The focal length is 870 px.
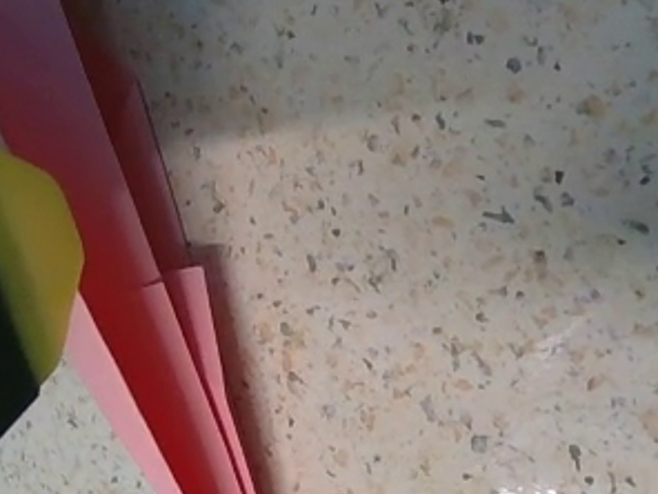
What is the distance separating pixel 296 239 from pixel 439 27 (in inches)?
1.95

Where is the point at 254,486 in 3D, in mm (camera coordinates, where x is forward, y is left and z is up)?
(184, 15, -50)

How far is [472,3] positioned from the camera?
0.128 metres

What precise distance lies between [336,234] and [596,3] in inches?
2.45

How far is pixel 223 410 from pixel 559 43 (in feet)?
0.331

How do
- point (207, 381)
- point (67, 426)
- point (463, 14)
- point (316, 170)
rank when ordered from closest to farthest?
point (463, 14)
point (316, 170)
point (207, 381)
point (67, 426)

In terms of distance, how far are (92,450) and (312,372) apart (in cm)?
8.6

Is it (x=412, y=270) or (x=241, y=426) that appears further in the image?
(x=241, y=426)

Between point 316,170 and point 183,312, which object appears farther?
point 183,312

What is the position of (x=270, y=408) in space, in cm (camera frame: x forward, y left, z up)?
(17.7, 1.1, -3.2)

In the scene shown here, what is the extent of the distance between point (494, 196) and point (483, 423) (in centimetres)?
3.8

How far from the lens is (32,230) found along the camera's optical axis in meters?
0.133

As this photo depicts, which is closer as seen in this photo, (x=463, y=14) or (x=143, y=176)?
(x=463, y=14)

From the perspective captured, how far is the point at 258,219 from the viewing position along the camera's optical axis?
169 mm

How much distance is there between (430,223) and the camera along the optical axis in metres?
0.141

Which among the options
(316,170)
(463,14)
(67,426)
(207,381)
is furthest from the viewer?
(67,426)

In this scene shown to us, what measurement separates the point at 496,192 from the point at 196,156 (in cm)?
7.1

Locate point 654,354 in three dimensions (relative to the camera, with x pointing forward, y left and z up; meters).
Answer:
(0.117, -0.046, -0.015)

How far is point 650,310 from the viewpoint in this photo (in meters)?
0.116

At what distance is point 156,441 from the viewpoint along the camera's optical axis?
18.4cm

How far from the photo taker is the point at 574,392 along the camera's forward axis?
0.127 meters

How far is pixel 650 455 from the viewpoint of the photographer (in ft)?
0.394

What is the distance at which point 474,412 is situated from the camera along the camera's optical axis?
0.141 metres
